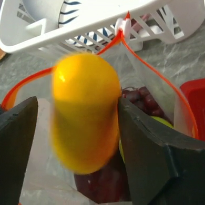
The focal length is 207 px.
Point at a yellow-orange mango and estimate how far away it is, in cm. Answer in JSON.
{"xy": [85, 115], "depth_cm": 14.3}
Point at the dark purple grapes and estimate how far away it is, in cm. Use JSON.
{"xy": [138, 97], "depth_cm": 29.5}
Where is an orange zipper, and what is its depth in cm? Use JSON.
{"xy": [19, 88], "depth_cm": 17.2}
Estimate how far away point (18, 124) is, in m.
0.110
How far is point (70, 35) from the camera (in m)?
0.308
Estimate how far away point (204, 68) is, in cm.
32.2
